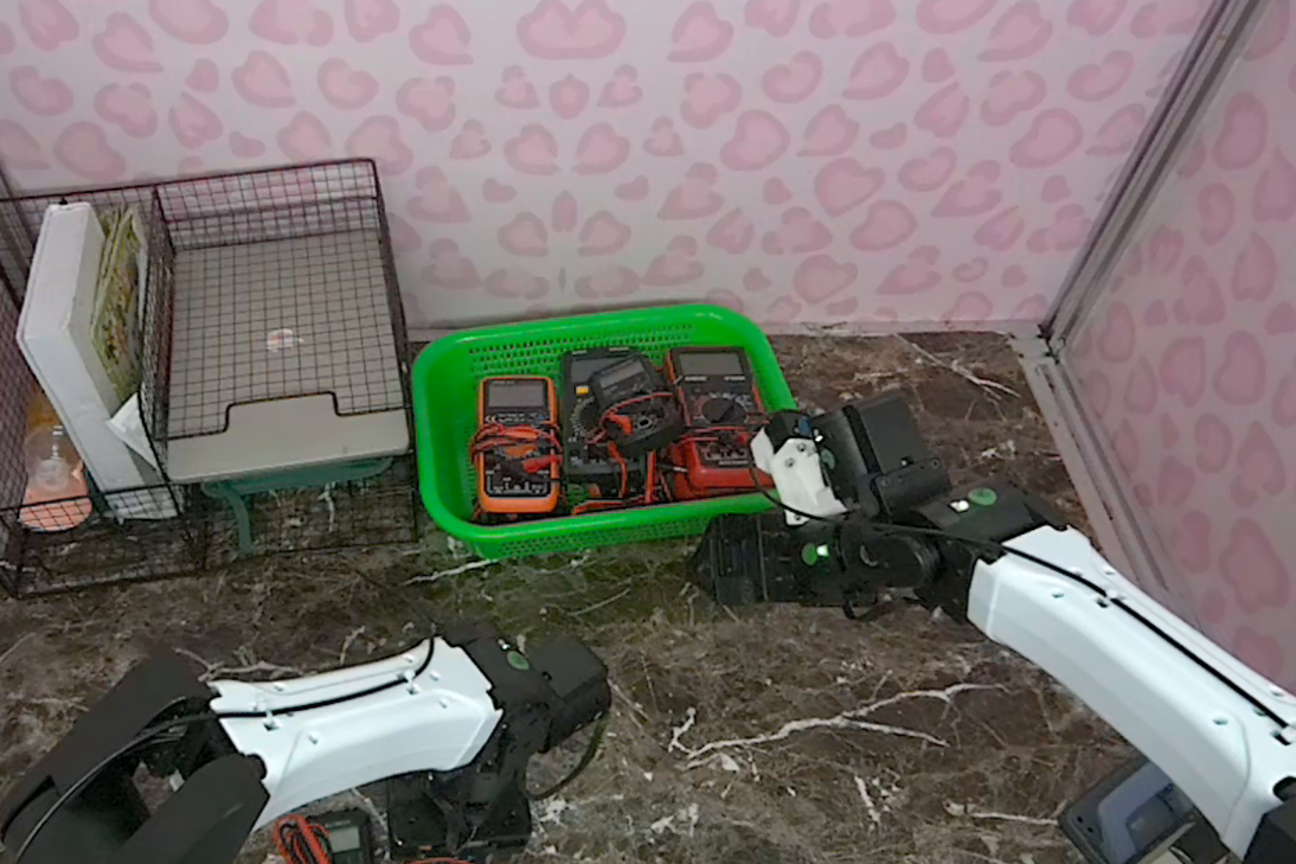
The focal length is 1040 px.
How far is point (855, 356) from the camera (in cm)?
121.8
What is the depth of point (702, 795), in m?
0.885
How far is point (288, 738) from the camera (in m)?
0.500
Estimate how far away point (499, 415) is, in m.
1.054
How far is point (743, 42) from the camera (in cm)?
99.2
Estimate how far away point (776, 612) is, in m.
0.996
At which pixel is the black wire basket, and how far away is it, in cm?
(120, 344), 97.6 cm
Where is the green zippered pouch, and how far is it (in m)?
(285, 355), 0.934 m
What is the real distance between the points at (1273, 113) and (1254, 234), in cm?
10.8
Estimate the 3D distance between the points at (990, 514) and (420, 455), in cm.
54.4
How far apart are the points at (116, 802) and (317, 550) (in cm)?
56.0
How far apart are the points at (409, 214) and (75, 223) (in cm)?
34.7
